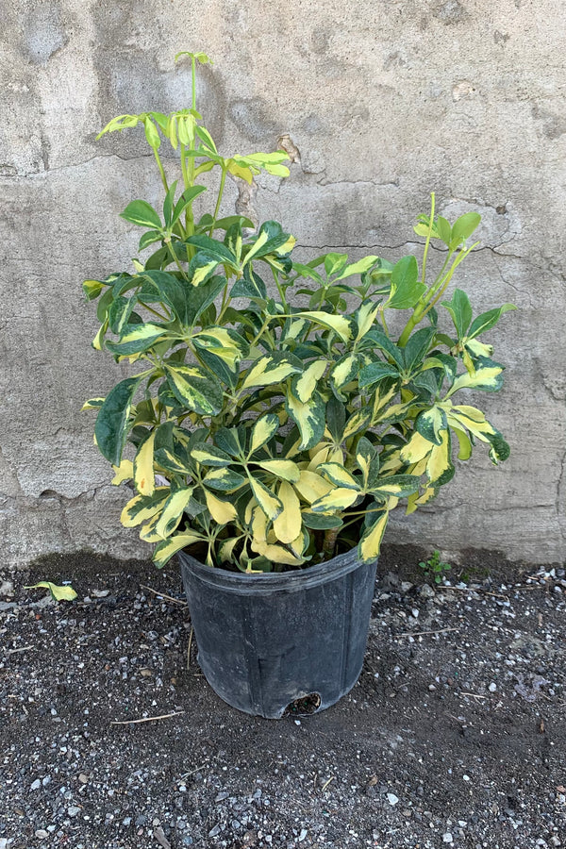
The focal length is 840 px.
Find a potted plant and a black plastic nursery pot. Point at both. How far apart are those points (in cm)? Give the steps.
Potted plant: at (277, 412), depth ≈ 123.7 cm
Black plastic nursery pot: at (280, 631), depth ≈ 125.9 cm
Offset in the image plane ≈ 32.8 cm
Depth offset = 125.9 − 123.7 = 2.2 cm
Distance = √(offset in the image plane² + depth offset²) = √(32.8² + 2.2²) = 32.9 cm
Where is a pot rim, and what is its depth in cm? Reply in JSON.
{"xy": [272, 576], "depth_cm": 118.2}
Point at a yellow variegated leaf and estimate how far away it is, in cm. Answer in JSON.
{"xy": [145, 467], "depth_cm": 112.4}
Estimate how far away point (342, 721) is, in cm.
136.4
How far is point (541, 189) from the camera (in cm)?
141.2
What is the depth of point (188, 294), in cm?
102.0
